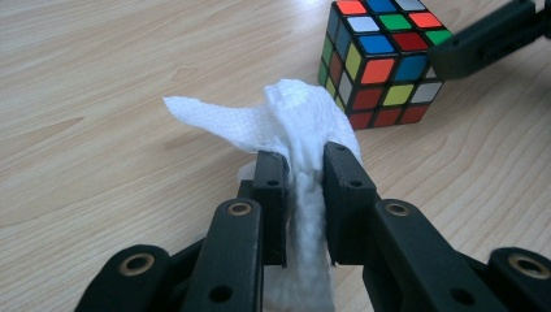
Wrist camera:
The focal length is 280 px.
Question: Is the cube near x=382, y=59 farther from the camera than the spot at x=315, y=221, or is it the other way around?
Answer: the cube near x=382, y=59

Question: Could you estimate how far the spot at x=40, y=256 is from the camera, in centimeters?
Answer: 13.1 cm

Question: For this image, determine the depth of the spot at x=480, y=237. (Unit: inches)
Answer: 5.6 in

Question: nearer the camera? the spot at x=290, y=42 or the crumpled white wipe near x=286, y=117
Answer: the crumpled white wipe near x=286, y=117

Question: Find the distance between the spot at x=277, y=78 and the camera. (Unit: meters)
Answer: 0.210 m

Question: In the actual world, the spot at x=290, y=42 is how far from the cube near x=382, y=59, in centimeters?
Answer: 11.8 cm

